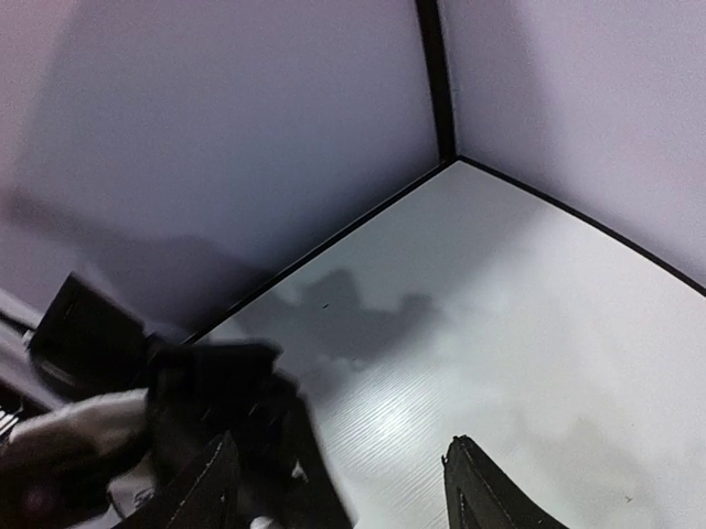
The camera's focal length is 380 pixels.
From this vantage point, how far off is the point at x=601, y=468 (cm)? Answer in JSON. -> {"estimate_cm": 32}
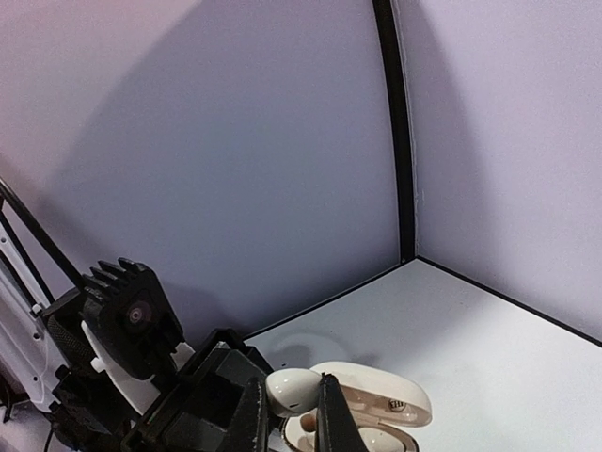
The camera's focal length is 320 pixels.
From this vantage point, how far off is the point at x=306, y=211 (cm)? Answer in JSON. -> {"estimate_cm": 65}
